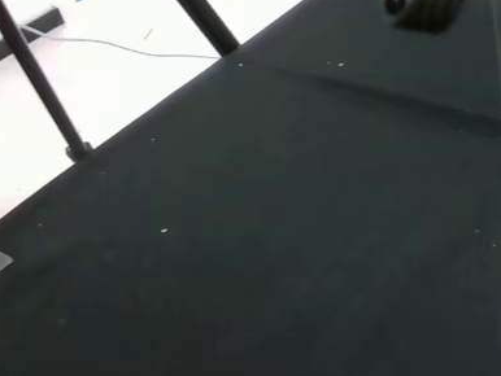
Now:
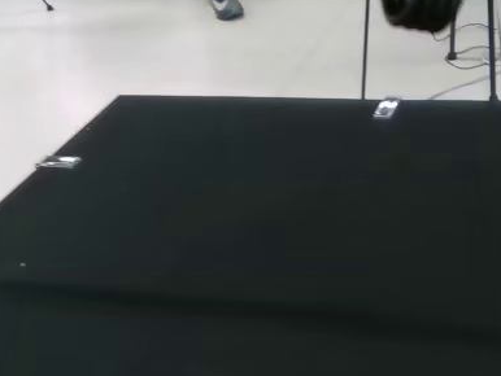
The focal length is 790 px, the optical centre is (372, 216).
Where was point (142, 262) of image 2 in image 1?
[489, 84]
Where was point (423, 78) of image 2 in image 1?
out of view
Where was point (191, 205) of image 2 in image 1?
out of view
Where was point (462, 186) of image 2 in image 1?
out of view
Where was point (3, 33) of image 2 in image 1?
out of view
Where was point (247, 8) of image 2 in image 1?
out of view
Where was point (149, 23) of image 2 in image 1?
out of view
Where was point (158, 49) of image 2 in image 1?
out of view
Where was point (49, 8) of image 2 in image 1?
out of view
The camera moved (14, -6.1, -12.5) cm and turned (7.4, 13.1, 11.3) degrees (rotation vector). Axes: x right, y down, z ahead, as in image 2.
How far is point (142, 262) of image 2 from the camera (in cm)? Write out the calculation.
Same point in image 1: (489, 84)
Lens distortion: small
Corrected for the turn = (489, 84) rotated by (-7.4, -13.1, -11.3) degrees = (290, 185)
Disparity in x = 290 - 142 = 148 px
Pixels from centre = 290 - 372 = -82 px
Depth = (focal length * move right - pixels from centre * move ahead) / disparity = (790 * 14 - (-82) * (-12.5)) / 148 = (11060 - 1025) / 148 = 10035 / 148 = 67.8 cm
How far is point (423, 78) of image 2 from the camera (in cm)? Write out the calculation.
Same point in image 1: out of view, so can't triangulate
Depth: about 254.9 cm
